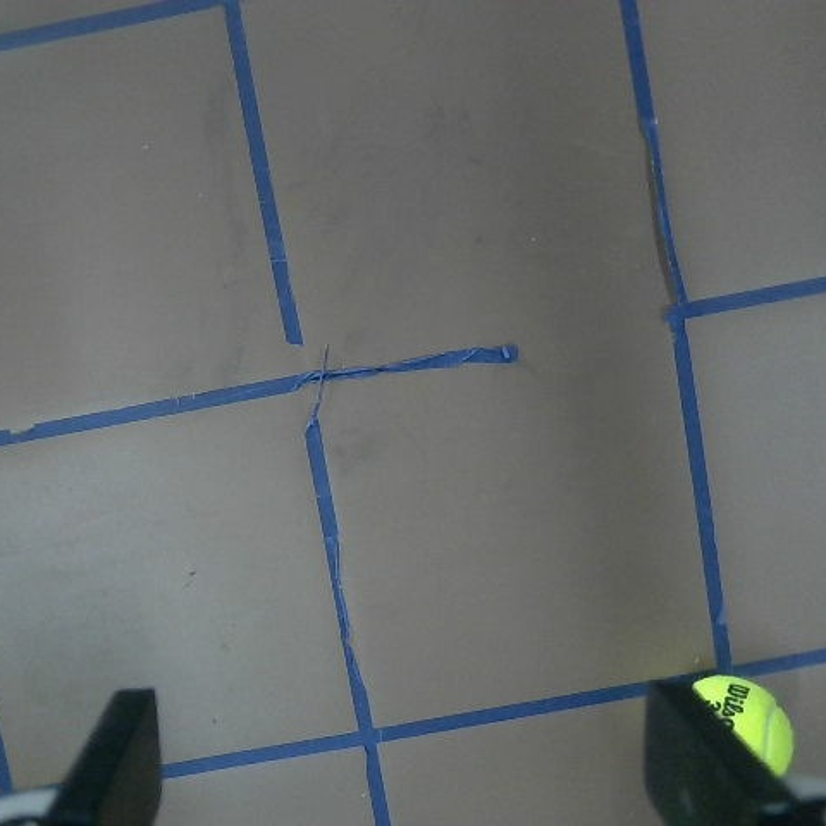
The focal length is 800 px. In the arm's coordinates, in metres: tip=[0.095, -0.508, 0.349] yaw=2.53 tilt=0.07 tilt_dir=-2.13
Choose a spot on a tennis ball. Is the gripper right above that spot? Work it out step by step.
Tennis ball: pixel (744, 706)
Spot straight below the gripper: (363, 489)
Gap right in the image ≈ 0.225 m
Gap up in the image ≈ -0.131 m
Image right, in the arm's axes = (cos(yaw), sin(yaw)) = (cos(2.53), sin(2.53)) = (-0.819, 0.574)
Image up, in the arm's axes = (-sin(yaw), cos(yaw)) = (-0.574, -0.819)
Move = gap right × image right + gap up × image up = 0.225 × (-0.819, 0.574) + (-0.131) × (-0.574, -0.819) = (-0.109, 0.236) m
Goal = tip + move = (0.095, -0.508) + (-0.109, 0.236) = (-0.014, -0.272) m
Distance to move = √((-0.109)² + 0.236²) = 0.260 m
Lined up (within 0.02 m)? 0.260 ≥ 0.02, so no
